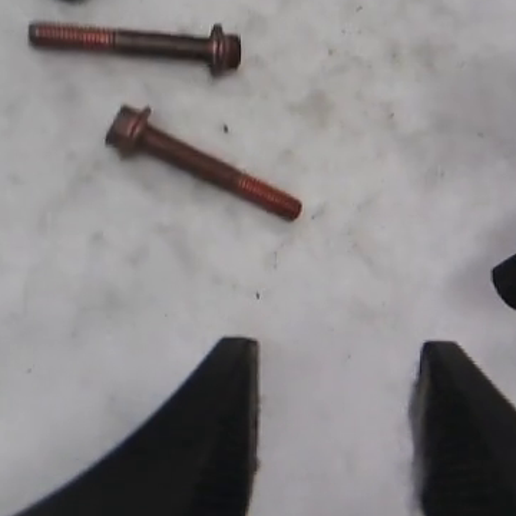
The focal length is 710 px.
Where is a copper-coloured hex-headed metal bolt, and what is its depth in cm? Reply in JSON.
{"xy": [218, 50], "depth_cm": 26.8}
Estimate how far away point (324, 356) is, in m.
0.253
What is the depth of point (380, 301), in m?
0.272
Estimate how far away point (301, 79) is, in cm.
29.7
